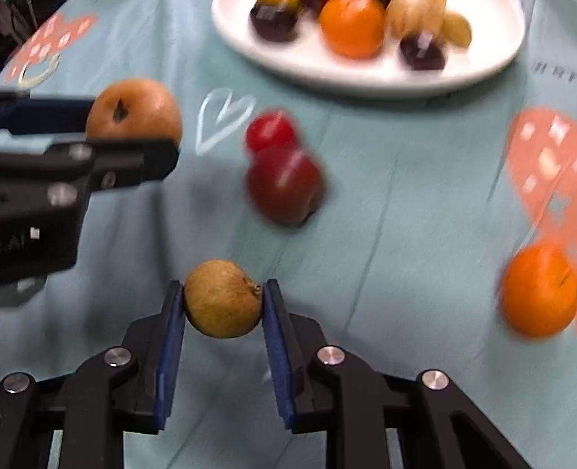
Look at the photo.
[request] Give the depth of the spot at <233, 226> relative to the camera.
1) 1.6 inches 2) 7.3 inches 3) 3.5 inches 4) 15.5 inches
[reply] 2
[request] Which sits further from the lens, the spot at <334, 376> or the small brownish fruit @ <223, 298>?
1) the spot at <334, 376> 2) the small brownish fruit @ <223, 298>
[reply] 2
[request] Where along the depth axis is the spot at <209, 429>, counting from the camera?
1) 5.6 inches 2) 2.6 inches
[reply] 1
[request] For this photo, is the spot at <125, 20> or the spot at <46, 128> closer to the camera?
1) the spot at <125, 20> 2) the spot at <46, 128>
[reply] 2
